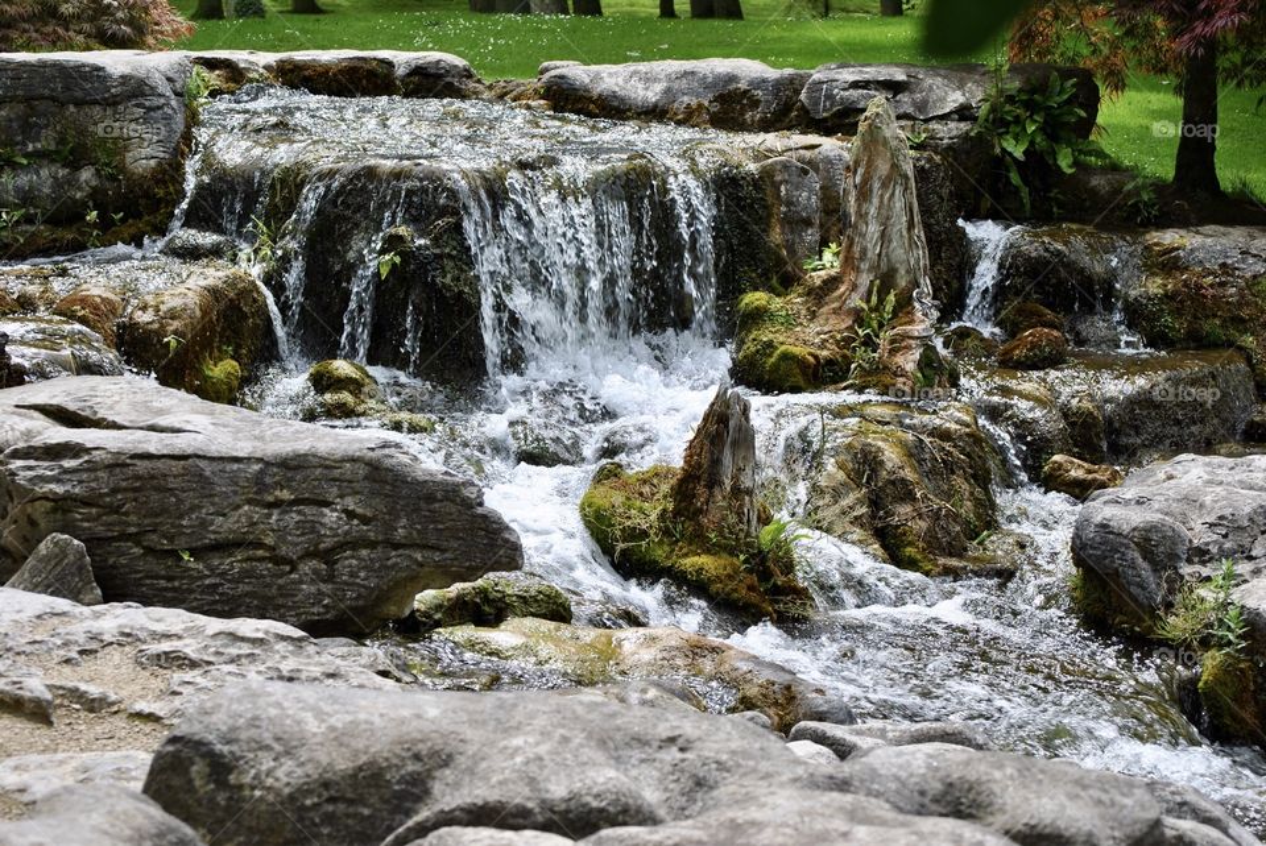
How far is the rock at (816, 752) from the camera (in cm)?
552.3
